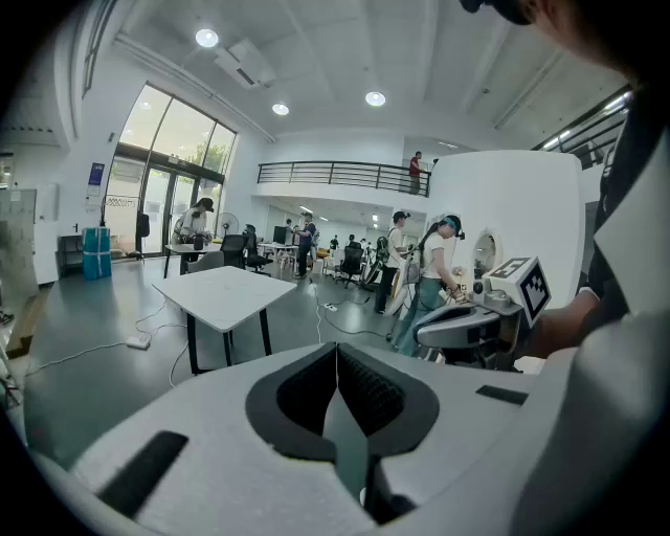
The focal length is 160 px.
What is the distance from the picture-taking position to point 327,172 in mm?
4861

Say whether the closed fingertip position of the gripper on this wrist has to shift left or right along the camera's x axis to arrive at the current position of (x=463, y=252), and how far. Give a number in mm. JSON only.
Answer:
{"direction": "right", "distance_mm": 1894}

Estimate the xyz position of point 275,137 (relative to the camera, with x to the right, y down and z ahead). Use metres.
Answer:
(-2.374, -5.133, 5.130)

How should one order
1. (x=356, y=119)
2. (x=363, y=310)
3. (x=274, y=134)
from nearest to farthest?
1. (x=363, y=310)
2. (x=356, y=119)
3. (x=274, y=134)

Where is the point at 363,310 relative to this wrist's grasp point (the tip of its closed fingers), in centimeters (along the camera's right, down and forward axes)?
(51.2, 76.6, 268.5)

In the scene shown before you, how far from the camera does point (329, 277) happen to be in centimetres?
469.5

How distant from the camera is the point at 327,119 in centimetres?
410.8

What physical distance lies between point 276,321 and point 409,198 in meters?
4.664

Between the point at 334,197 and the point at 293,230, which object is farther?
the point at 334,197

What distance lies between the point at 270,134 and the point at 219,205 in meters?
3.422

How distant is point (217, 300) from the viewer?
27.26 inches

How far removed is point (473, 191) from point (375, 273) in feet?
6.688

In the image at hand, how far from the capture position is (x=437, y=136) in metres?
3.728

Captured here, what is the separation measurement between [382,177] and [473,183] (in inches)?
121.94

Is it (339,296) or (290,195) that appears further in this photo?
(290,195)

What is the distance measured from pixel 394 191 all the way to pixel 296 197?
3.235 metres

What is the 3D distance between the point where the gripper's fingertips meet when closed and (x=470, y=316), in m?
0.160

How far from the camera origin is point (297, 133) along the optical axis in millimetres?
4883

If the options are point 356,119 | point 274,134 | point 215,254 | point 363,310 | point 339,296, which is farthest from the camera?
point 274,134

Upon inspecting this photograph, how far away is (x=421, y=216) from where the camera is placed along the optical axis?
453.5 cm

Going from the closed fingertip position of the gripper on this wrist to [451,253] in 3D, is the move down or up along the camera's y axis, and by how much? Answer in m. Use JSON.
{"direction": "up", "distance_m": 0.242}

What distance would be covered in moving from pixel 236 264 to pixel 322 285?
2.082m

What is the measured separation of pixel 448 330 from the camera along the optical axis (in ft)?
0.499

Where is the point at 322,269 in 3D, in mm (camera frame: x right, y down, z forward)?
(-399, 138, 5181)

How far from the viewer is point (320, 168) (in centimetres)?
481.9

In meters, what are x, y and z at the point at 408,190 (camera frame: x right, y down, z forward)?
(2.252, -2.311, 4.336)

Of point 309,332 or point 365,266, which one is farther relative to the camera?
point 365,266
